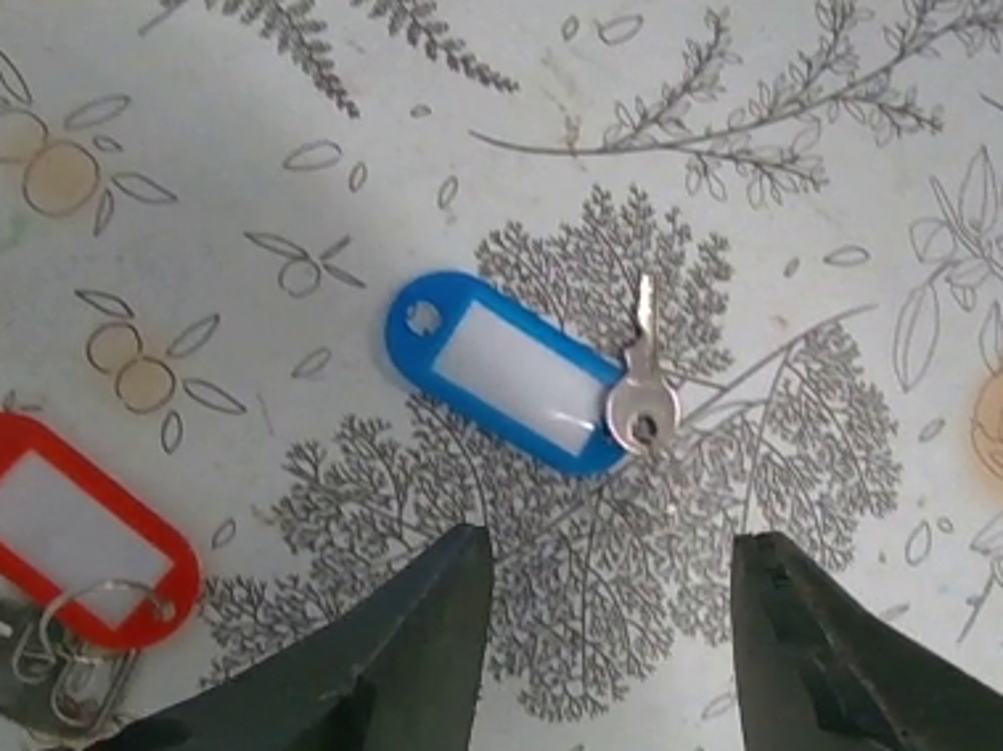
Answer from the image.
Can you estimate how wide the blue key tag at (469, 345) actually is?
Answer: 2 cm.
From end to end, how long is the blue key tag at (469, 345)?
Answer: 4 cm.
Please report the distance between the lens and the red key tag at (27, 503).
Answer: 17 cm.
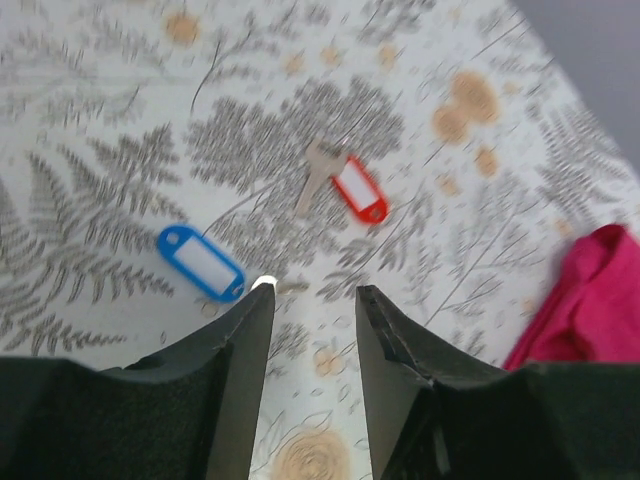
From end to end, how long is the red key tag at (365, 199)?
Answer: 4 cm.
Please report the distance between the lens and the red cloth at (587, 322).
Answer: 26 cm.
